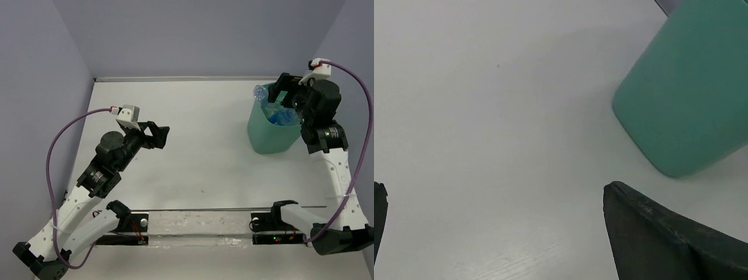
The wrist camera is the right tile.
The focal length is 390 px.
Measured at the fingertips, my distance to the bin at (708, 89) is 42 centimeters.
